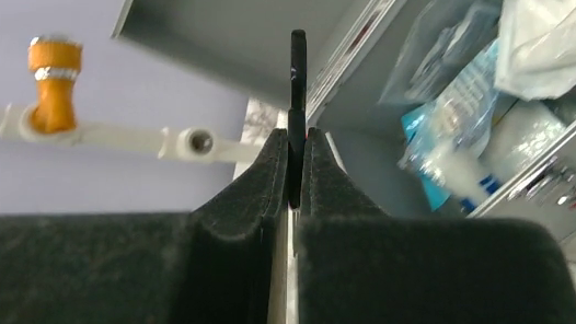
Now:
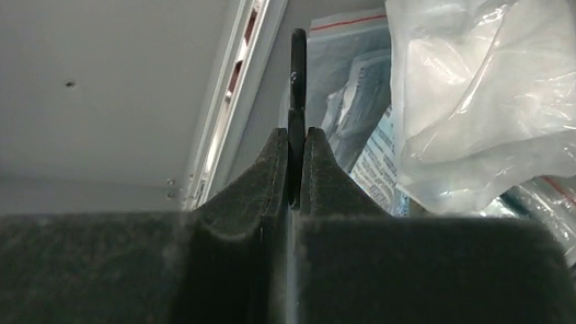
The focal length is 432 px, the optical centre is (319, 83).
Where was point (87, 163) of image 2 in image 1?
[241, 43]
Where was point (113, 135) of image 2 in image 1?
[269, 25]
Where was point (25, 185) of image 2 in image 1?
[196, 47]
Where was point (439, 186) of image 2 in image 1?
[529, 84]
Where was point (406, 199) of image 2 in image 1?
[490, 106]
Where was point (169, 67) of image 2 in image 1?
out of view
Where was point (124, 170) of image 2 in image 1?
[262, 57]
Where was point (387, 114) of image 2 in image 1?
[484, 49]
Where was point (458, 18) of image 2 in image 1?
out of view
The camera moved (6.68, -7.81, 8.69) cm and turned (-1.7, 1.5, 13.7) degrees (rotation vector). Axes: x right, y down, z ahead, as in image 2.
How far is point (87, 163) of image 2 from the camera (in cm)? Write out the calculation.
Match in image 1: (241, 43)
Lens distortion: small
Corrected for the turn = (241, 43) rotated by (1.7, -1.5, -13.7) degrees = (220, 51)
Parallax in x = 220 − 87 = 133 px
Pixels from centre = 220 − 319 = -99 px
Depth = (focal length × move right − pixels from centre × move ahead) / parallax = (432 × 6.68 − (-99) × 8.69) / 133 = (2885.76 − (-860.31)) / 133 = 3746.07 / 133 = 28.2 cm
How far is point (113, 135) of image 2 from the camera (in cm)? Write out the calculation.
Match in image 1: (269, 25)
Lens distortion: small
Corrected for the turn = (269, 25) rotated by (1.7, -1.5, -13.7) degrees = (243, 27)
Parallax in x = 243 − 113 = 130 px
Pixels from centre = 243 − 319 = -76 px
Depth = (focal length × move right − pixels from centre × move ahead) / parallax = (432 × 6.68 − (-76) × 8.69) / 130 = (2885.76 − (-660.44)) / 130 = 3546.2 / 130 = 27.3 cm
